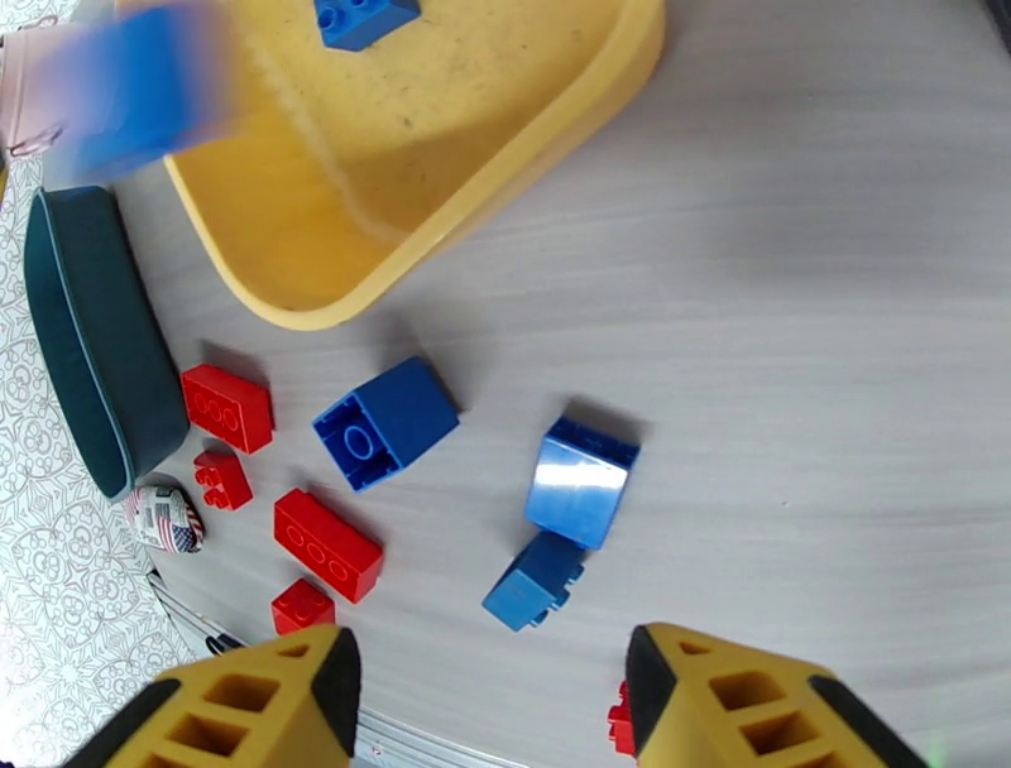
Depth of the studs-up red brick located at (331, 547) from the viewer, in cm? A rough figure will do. 25 centimetres.
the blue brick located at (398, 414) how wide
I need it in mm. 32 millimetres.
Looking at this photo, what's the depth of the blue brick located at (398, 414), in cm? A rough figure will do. 19 centimetres.
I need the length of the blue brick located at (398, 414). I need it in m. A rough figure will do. 0.05 metres.
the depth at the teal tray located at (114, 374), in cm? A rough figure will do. 26 centimetres.
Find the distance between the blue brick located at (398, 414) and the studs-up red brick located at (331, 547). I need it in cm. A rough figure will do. 11 centimetres.
